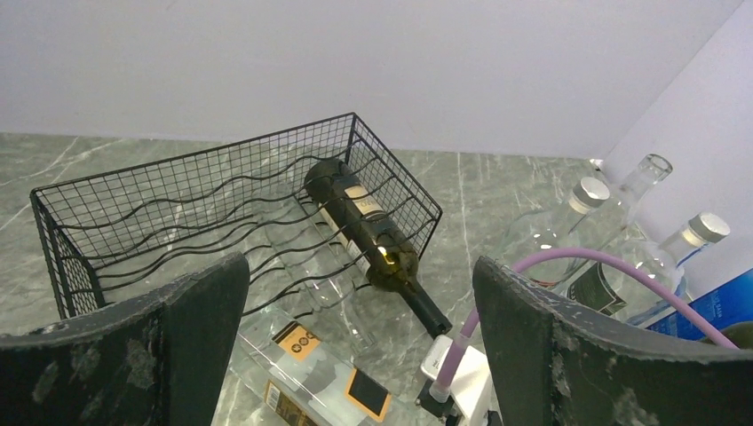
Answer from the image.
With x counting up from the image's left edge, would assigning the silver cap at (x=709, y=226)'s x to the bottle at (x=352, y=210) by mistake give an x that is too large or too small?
Too large.
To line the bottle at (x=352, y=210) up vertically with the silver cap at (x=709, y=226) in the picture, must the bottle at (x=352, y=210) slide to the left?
No.
